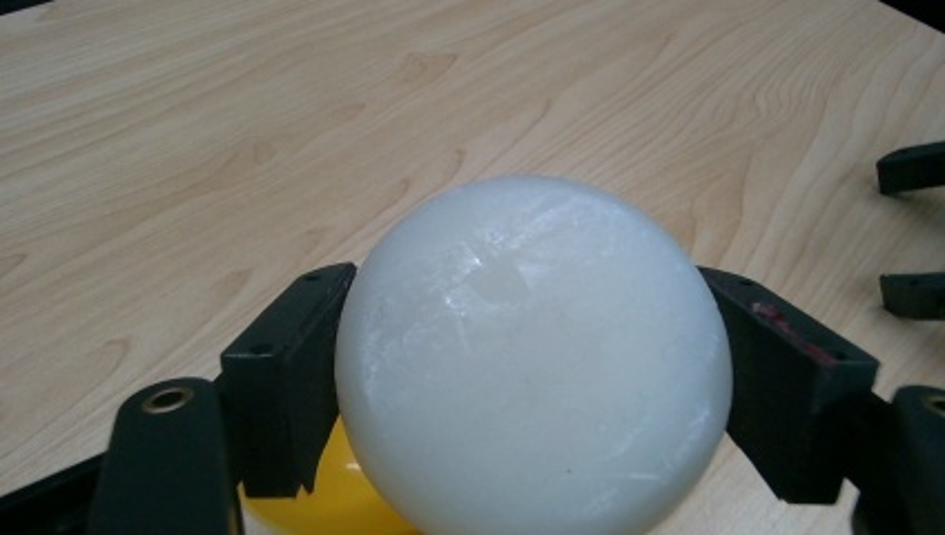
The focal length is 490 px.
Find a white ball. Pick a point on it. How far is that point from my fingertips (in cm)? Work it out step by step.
Where the fingertips would meet: at (513, 300), depth ≈ 11.4 cm
White ball: at (533, 368), depth ≈ 7.0 cm
Forward = object depth − fingertip depth = 7.0 − 11.4 = -4.4 cm
Right of the fingertips ≈ -0.1 cm
Down from the fingertips ≈ 0.7 cm
Total distance = √(forward² + right² + down²) = √((-4.4)² + (-0.1)² + 0.7²) = 4.5 cm
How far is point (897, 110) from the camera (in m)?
0.289
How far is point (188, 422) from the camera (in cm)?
6.0
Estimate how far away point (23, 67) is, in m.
0.257
